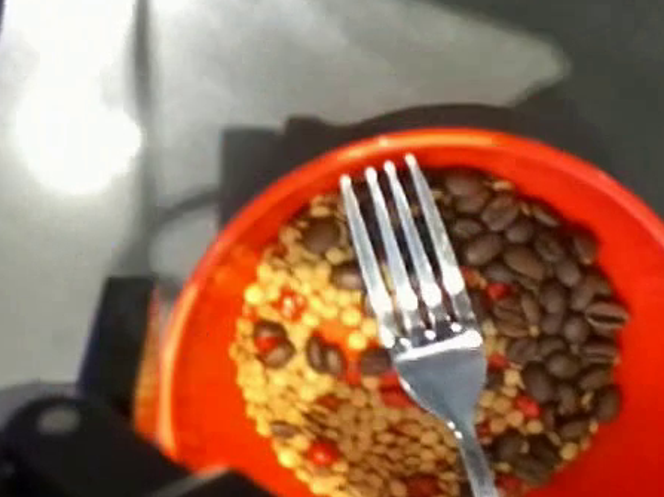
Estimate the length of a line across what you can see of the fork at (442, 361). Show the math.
True span ~ 2.4 cm
Opposite edges: (398, 376), (484, 348)
Apparent span = sqrt((484 - 398)**2 + (376 - 348)**2) = 90 px
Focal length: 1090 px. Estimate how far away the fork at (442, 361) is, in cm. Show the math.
Depth = focal length * true span / apparent span = 1090 * 2.4 / 90 = 29.1 cm
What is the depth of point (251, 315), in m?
0.304
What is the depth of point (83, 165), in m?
0.301
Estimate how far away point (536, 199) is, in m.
0.291
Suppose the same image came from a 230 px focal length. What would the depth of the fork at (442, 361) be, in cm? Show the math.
Depth = focal length * true span / apparent span = 230 * 2.4 / 90 = 6.1 cm
